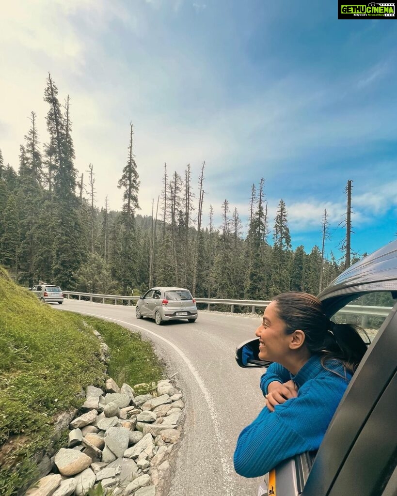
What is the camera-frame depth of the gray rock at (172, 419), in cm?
376.2
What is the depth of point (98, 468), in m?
2.83
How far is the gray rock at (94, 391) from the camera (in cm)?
450.4
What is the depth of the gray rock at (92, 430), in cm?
351.2
